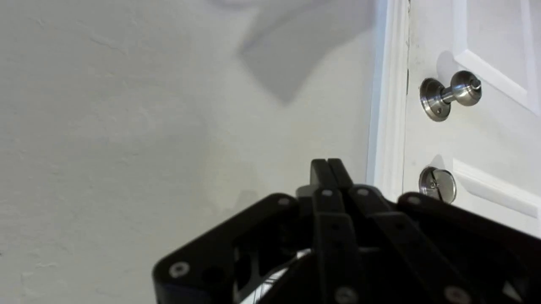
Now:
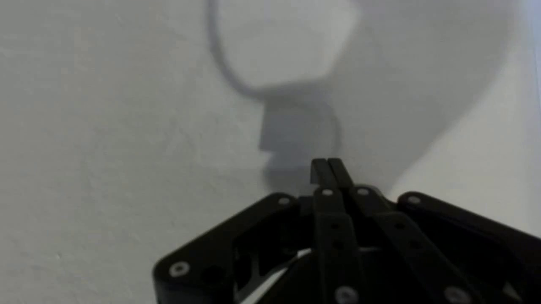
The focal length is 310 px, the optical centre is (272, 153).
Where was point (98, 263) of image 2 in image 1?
[29, 218]
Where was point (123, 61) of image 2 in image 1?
[43, 57]
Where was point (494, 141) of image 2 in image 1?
[337, 131]
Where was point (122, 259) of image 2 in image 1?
[49, 215]
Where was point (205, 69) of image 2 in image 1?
[117, 67]
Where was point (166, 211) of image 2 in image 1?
[85, 180]
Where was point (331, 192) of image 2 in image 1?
on the gripper
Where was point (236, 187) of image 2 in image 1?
[142, 162]
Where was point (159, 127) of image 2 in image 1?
[78, 114]
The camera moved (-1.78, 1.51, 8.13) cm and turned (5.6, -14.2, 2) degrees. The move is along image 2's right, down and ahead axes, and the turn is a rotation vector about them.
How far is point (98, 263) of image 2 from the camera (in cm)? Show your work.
Same point in image 1: (29, 218)
Lens distortion: small
Corrected for the turn = (29, 218) rotated by (-5.6, 14.2, -2) degrees = (133, 245)
Shift in x = 133 − 98 = 35 px
Pixels from centre = 133 − 272 = -139 px
Depth = (focal length × move right − pixels from centre × move ahead) / shift = (310 × (-1.78) − (-139) × 8.13) / 35 = (-551.8 − (-1130.07)) / 35 = 578.27 / 35 = 16.5 cm
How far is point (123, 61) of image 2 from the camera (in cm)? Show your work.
Same point in image 1: (43, 57)
Lens distortion: small
Corrected for the turn = (43, 57) rotated by (-5.6, 14.2, -2) degrees = (146, 105)
Shift in y = 105 − 61 = 44 px
Pixels from centre = 105 − 153 = -48 px
Depth = (focal length × move down − pixels from centre × move ahead) / shift = (310 × 1.51 − (-48) × 8.13) / 44 = (468.1 − (-390.24)) / 44 = 858.34 / 44 = 19.5 cm
